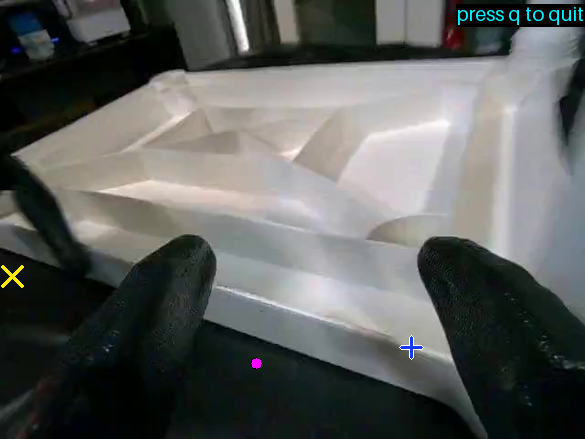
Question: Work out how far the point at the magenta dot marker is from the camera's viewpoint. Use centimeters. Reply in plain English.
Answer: From where the picture was taken, the point at the magenta dot marker is about 18.6 cm away.

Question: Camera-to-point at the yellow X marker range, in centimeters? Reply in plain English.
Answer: In camera coordinates, the point at the yellow X marker has a depth of 28.1 cm.

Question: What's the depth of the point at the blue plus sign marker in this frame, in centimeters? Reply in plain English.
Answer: The depth of the point at the blue plus sign marker is 14.4 cm.

